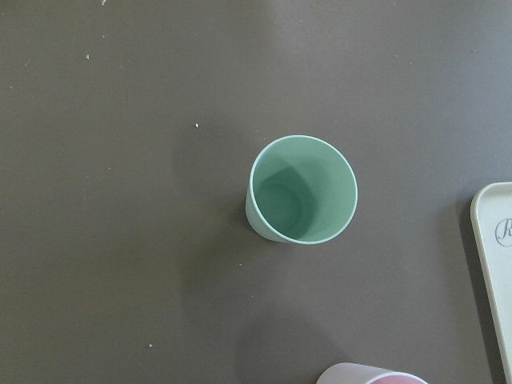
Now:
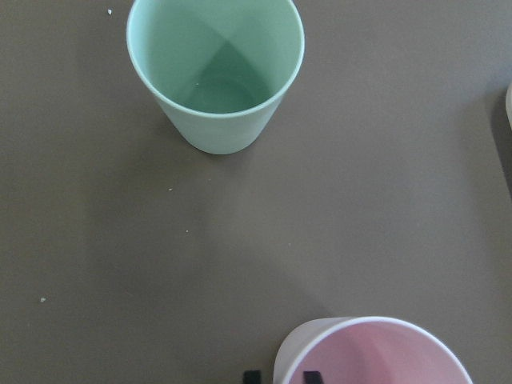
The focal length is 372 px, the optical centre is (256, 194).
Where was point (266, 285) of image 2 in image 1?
[306, 337]
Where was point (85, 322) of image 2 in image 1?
[180, 363]
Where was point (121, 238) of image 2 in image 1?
[205, 300]
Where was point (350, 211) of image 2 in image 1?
[363, 285]
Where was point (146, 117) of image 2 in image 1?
[223, 209]
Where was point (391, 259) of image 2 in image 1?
[390, 320]
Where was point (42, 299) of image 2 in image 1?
[150, 345]
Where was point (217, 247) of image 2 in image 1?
[273, 309]
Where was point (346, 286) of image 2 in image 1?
[360, 338]
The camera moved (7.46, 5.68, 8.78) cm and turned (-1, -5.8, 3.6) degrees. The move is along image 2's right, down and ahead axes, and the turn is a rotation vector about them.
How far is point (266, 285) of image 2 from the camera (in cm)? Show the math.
Same point in image 1: (306, 337)
Lens distortion: small
Corrected for the turn = (306, 337) rotated by (1, 5.8, -3.6) degrees = (353, 328)
Shift in x = 353 - 266 = 87 px
Pixels from centre = 353 - 256 = 97 px
Depth = (focal length × move right - pixels from centre × move ahead) / shift = (372 × 7.46 - 97 × 8.78) / 87 = (2775.12 - 851.66) / 87 = 1923.46 / 87 = 22.1 cm
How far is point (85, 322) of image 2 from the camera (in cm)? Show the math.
Same point in image 1: (180, 363)
Lens distortion: small
Corrected for the turn = (180, 363) rotated by (1, 5.8, -3.6) degrees = (229, 356)
Shift in x = 229 - 85 = 144 px
Pixels from centre = 229 - 256 = -27 px
Depth = (focal length × move right - pixels from centre × move ahead) / shift = (372 × 7.46 - (-27) × 8.78) / 144 = (2775.12 - (-237.06)) / 144 = 3012.18 / 144 = 20.9 cm
